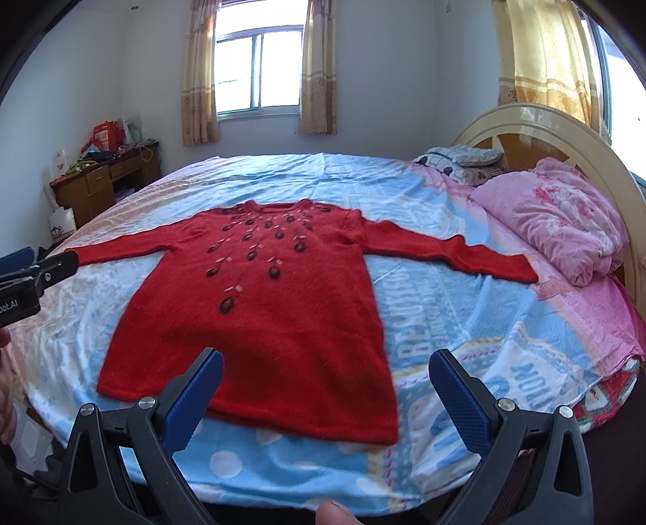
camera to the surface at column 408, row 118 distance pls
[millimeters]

1865 mm

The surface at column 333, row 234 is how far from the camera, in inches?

17.1 in

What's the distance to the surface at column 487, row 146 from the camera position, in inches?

43.5 in

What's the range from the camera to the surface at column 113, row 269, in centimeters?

35.6 cm

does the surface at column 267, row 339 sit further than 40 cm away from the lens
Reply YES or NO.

NO

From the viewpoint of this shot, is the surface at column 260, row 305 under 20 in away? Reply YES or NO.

YES

